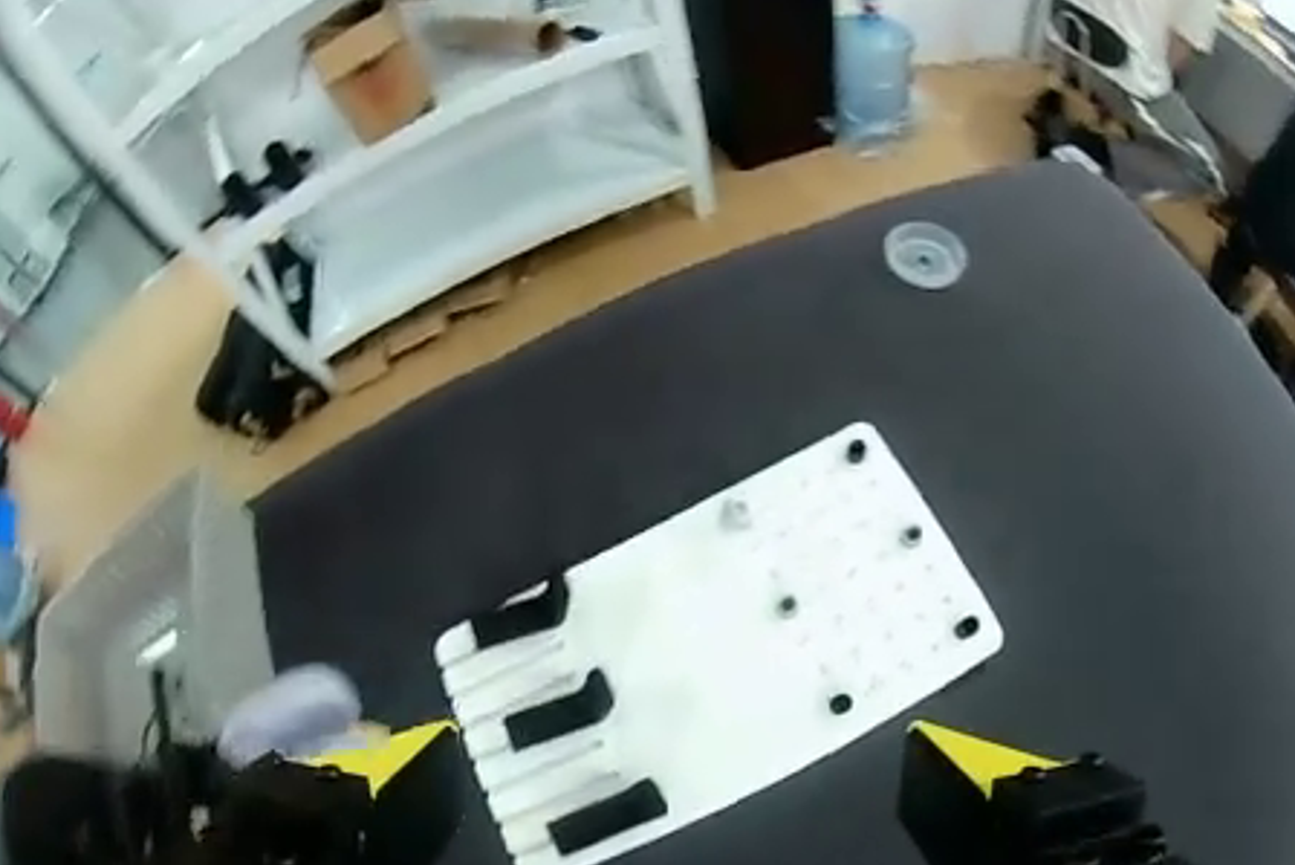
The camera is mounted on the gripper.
The board measures 15.9 centimeters across.
Seen from the camera, the small round disc lies at a depth of 41.5 centimeters.
